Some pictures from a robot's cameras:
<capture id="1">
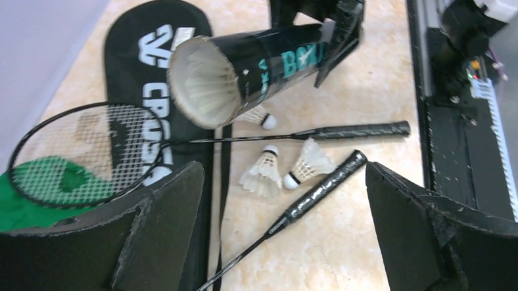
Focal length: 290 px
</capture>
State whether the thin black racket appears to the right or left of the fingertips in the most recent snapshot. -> right
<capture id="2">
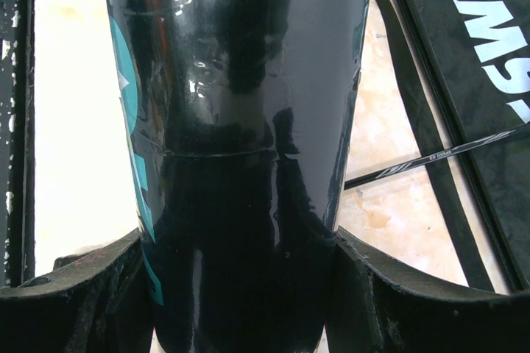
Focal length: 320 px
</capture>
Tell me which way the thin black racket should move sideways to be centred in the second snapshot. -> left
